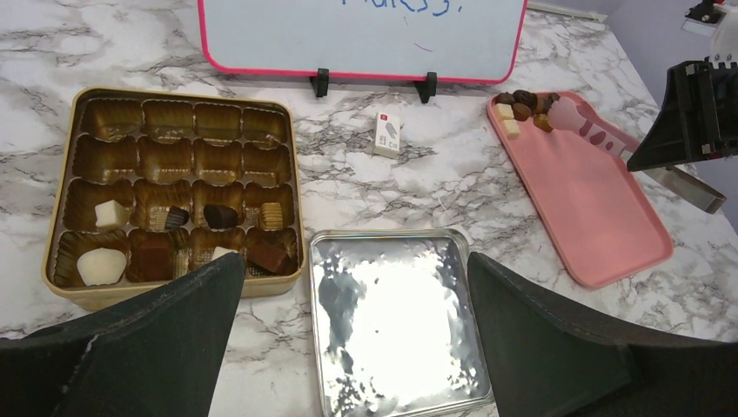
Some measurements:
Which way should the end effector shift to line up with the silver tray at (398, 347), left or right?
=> I'd say right.
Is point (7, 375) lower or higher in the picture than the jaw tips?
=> Point (7, 375) is lower in the picture.
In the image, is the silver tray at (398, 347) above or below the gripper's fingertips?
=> In the image, the silver tray at (398, 347) is below the gripper's fingertips.
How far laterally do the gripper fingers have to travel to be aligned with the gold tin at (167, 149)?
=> Best guess: 17.5 centimetres left.
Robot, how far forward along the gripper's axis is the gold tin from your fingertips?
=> Approx. 18.0 centimetres.
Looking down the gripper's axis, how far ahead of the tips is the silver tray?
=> 5.4 centimetres or so.
